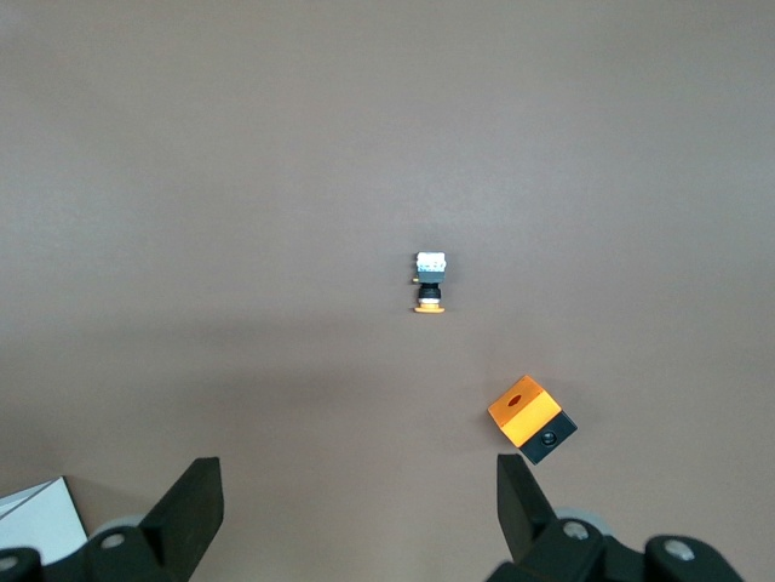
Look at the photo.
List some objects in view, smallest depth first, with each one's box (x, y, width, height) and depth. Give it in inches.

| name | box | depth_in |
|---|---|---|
| orange and black block | [488, 376, 88, 88] | 22.2 |
| white paper box | [0, 478, 87, 87] | 22.9 |
| small toy figure | [414, 251, 33, 63] | 23.5 |

